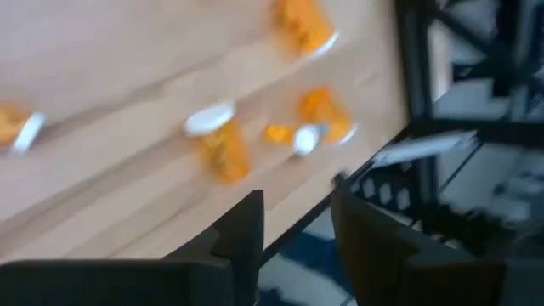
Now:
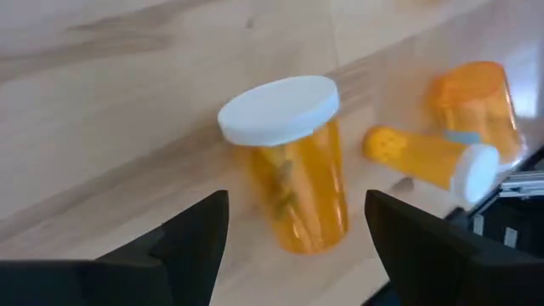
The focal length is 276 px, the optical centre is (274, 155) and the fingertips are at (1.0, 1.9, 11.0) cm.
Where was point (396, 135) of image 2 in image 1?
[279, 127]
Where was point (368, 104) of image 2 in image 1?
[262, 113]
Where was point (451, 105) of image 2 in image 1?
[313, 108]
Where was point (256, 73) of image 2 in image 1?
[200, 105]
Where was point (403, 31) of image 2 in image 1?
[276, 75]
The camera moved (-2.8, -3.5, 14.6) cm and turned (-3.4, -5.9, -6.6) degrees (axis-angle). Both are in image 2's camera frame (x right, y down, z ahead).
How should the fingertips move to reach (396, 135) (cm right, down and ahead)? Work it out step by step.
Match in image 1: (279, 127)
Lens distortion: small
With the camera's turn undone = (279, 127) rotated by (3.4, 5.9, 6.6) degrees = (312, 112)
Parallax in x = 312 − 396 = -84 px
Pixels from centre = 312 − 274 = 38 px
Depth = (focal length × move right − pixels from centre × move ahead) ÷ parallax = (276 × (-2.8) − 38 × 14.6) ÷ (-84) = (-772.8 − 554.8) ÷ (-84) = -1327.6 ÷ (-84) = 15.8 cm
Right of the camera = (x − centre x) × depth ÷ focal length = (396 − 274) × 15.8 ÷ 276 = 7.0 cm
Down from the camera = (y − centre y) × depth ÷ focal length = (135 − 155) × 15.8 ÷ 276 = -1.1 cm
From the fingertips = (right, down, depth) − fingertips = (7.0, -1.1, 15.8) − (1.0, 1.9, 11.0) = (6.0, -3.0, 4.8) cm
Would the fingertips close on that exact spot? no
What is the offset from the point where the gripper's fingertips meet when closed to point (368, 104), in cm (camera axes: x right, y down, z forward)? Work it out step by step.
Match in image 1: (262, 113)
Lens distortion: small
With the camera's turn undone = (262, 113) rotated by (3.4, 5.9, 6.6) degrees = (296, 97)
Parallax in x = 296 − 368 = -72 px
Pixels from centre = 296 − 274 = 22 px
Depth = (focal length × move right − pixels from centre × move ahead) ÷ parallax = (276 × (-2.8) − 22 × 14.6) ÷ (-72) = (-772.8 − 321.2) ÷ (-72) = -1094 ÷ (-72) = 15.2 cm
Right of the camera = (x − centre x) × depth ÷ focal length = (368 − 274) × 15.2 ÷ 276 = 5.2 cm
Down from the camera = (y − centre y) × depth ÷ focal length = (104 − 155) × 15.2 ÷ 276 = -2.8 cm
From the fingertips = (right, down, depth) − fingertips = (5.2, -2.8, 15.2) − (1.0, 1.9, 11.0) = (4.2, -4.7, 4.2) cm
Would the fingertips close on that exact spot? no
